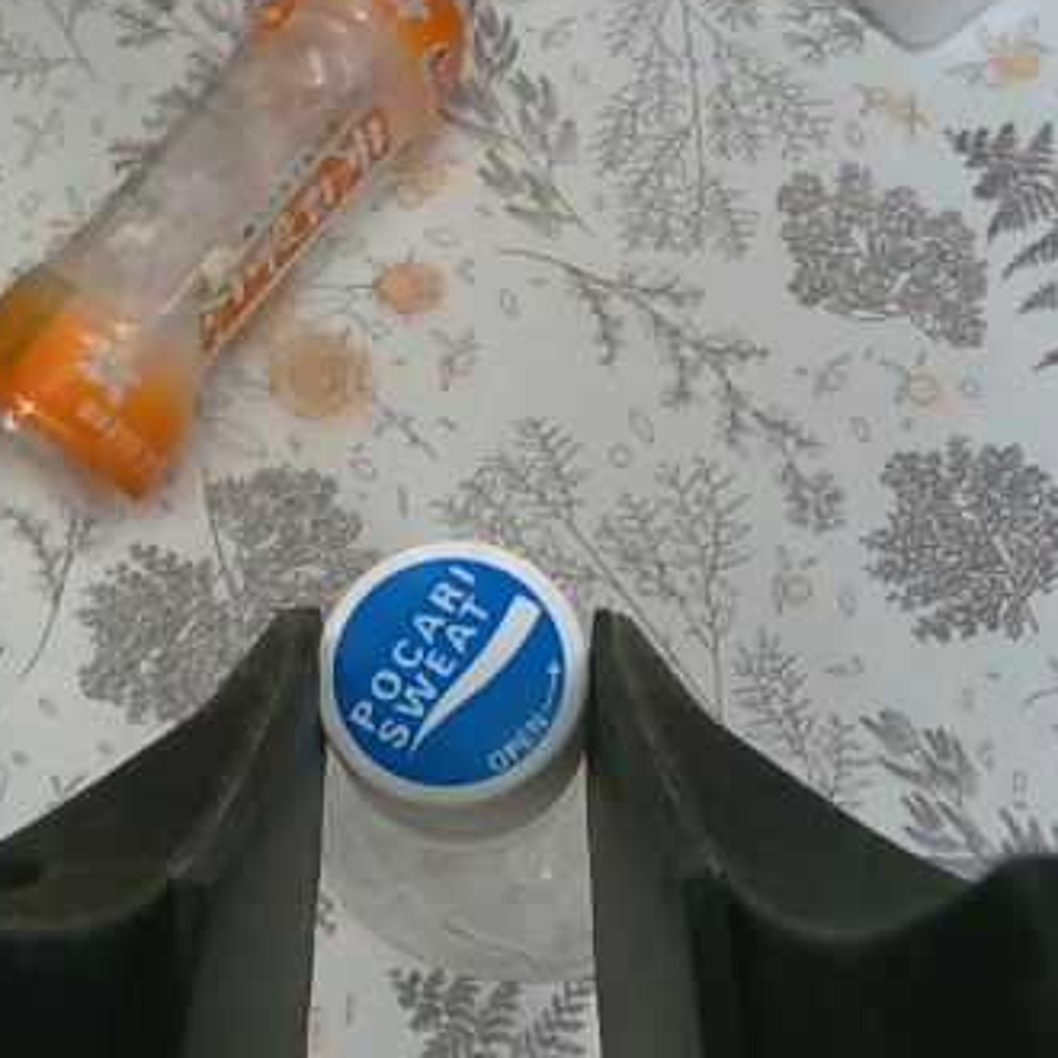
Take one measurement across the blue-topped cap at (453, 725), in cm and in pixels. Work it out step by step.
True size ≈ 3.0 cm
Opposite edges: (453, 543), (453, 831)
Size in the image = 831 − 543 = 288 px
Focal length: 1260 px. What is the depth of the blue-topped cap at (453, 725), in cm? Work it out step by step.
Depth = focal length × true size / size in the image = 1260 × 3.0 / 288 = 13.1 cm
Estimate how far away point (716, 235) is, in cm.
38.7
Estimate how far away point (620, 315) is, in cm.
38.0
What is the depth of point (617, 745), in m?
0.113
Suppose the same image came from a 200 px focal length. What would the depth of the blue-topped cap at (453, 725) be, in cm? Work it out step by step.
Depth = focal length × true size / size in the image = 200 × 3.0 / 288 = 2.1 cm
